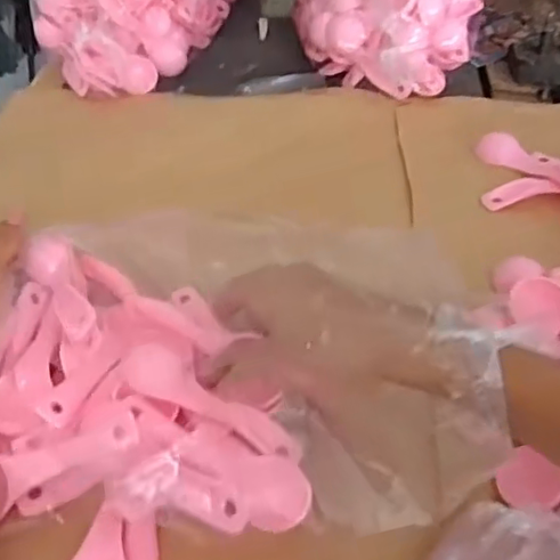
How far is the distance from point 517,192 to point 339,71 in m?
0.212

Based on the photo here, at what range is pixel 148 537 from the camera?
1.169 ft

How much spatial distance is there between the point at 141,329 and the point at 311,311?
14.4 cm

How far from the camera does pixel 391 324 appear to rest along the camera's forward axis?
31.1cm

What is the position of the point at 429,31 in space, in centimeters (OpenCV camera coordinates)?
(13.2, -22.0, 58.5)

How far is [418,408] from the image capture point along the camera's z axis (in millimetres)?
308

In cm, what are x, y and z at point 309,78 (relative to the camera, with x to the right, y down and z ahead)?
(2.8, -18.8, 61.8)

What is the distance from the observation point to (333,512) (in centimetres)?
34.2

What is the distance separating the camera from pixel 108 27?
1.958ft

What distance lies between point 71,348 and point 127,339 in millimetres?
35

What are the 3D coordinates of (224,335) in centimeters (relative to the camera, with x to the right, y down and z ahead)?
(-3.5, 3.3, 42.4)

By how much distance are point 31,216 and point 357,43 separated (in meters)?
0.321

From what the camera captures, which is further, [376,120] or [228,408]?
[376,120]

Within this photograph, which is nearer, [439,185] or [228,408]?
[228,408]

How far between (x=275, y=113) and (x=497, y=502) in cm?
38.4

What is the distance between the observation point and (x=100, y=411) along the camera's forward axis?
1.225ft

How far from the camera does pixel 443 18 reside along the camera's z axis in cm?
58.7

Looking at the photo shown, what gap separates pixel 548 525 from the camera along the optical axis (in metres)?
0.342

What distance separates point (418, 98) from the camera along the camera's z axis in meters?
0.610

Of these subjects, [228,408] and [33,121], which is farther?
[33,121]

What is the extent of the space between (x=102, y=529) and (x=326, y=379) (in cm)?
13.5
